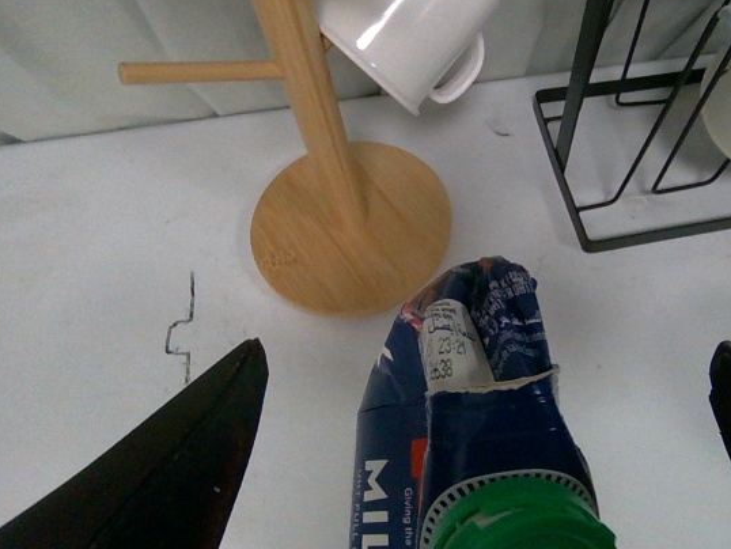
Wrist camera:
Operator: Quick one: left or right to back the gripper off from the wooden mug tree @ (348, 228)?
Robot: right
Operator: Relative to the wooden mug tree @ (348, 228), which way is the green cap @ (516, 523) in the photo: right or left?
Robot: right
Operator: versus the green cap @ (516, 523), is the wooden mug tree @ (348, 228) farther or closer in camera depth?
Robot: farther
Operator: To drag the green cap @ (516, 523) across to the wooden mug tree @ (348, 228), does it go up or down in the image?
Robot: up
